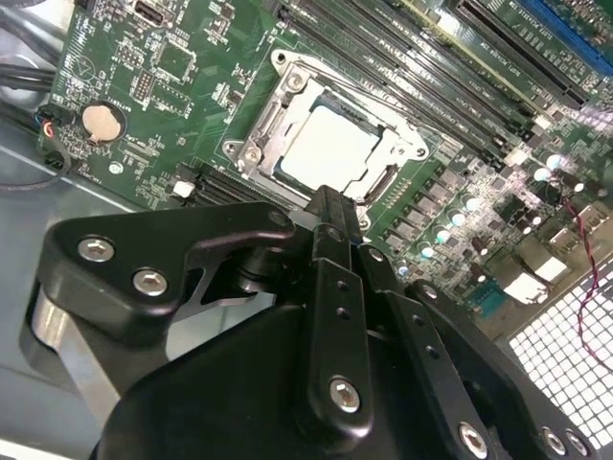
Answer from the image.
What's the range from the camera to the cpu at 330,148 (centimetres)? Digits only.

21.3

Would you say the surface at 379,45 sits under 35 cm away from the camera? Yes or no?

Yes

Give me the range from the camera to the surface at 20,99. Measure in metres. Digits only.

0.222

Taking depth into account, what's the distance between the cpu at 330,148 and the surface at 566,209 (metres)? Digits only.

0.155

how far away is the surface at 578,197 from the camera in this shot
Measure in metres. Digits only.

0.231

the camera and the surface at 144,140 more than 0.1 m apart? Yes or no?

Yes

